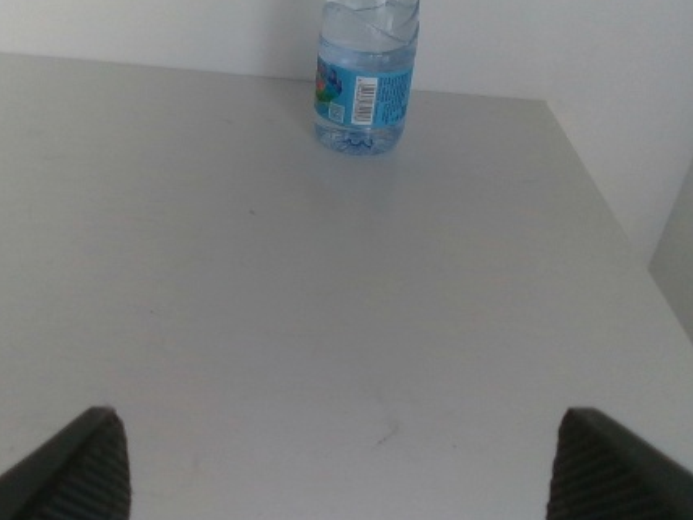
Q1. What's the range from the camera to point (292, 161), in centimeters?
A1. Depth: 51.5 cm.

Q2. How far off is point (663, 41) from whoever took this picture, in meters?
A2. That's 0.626 m.

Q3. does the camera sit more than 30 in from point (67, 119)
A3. No

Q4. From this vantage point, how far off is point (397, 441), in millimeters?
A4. It's roughly 317 mm from the lens.

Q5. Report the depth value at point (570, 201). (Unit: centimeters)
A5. Around 51.3 cm.

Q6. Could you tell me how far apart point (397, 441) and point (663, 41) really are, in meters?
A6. My estimate is 0.470 m.

